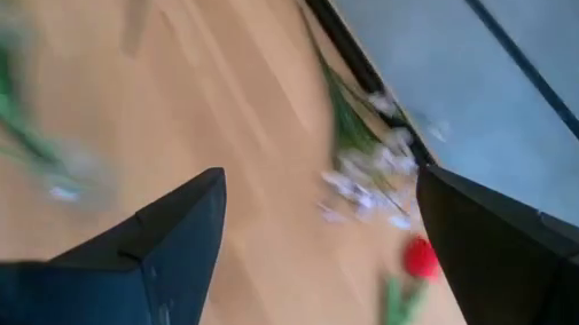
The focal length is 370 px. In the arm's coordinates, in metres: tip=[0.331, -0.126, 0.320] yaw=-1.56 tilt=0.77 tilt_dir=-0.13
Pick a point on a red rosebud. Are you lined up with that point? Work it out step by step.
Red rosebud: at (417, 258)
Where the gripper would land if lowered vertically: (250, 255)
Error right in the picture ≈ 0.194 m
Error up in the picture ≈ -0.002 m
Picture right, in the arm's axes = (cos(yaw), sin(yaw)) = (cos(-1.56), sin(-1.56)) = (0.011, -1.000)
Picture up, in the arm's axes = (-sin(yaw), cos(yaw)) = (1.000, 0.011)
Move = error right * picture right + error up * picture up = 0.194 * (0.011, -1.000) + (-0.002) * (1.000, 0.011) = (0.000, -0.194) m
Goal = tip + move = (0.331, -0.126) + (0.000, -0.194) = (0.331, -0.320) m
Length of the move = sqrt(0.000^2 + (-0.194)^2) = 0.194 m
Lined up (within 0.02 m)? 0.194 >= 0.02, so no
